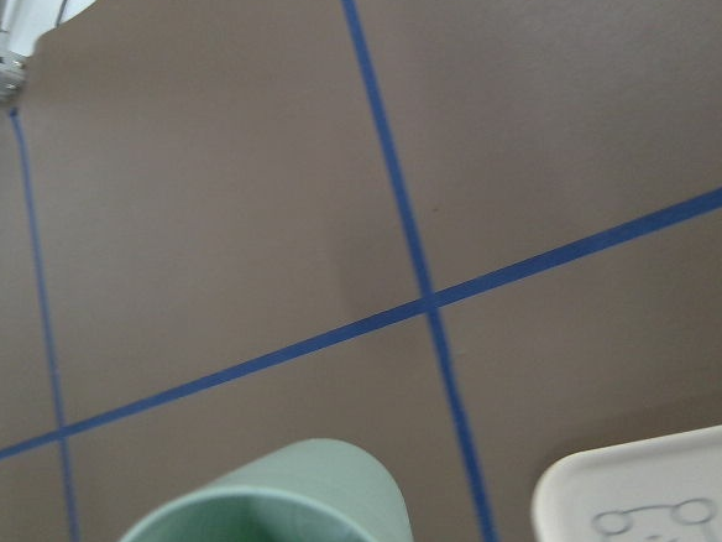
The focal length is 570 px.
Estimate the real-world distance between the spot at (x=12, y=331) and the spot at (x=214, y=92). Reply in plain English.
I get 14 in.

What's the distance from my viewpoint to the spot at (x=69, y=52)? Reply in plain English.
Roughly 23 in from the viewpoint.

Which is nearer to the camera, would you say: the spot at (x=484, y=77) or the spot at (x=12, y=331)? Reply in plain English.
The spot at (x=484, y=77), I think.

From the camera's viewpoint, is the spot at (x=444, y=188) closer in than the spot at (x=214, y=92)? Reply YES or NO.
YES.

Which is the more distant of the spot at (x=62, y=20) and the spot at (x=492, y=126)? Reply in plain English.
I think the spot at (x=62, y=20).

